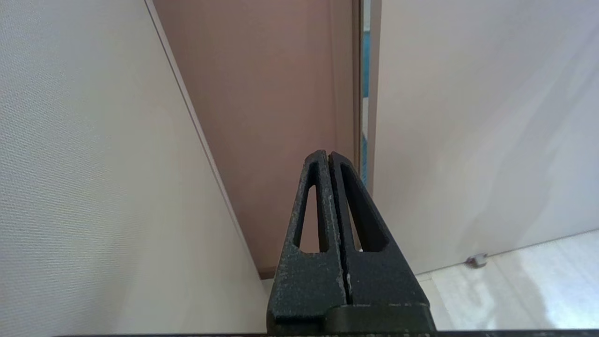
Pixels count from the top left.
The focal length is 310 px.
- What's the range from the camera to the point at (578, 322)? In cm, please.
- Estimated at 74.7 cm.
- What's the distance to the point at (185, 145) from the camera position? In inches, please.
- Roughly 16.8 in.
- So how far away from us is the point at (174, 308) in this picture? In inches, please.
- Close to 12.7 in.
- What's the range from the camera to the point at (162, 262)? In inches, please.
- Around 12.3 in.
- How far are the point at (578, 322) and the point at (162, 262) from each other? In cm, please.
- Somewhere around 96.6 cm.
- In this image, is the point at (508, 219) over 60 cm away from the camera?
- yes
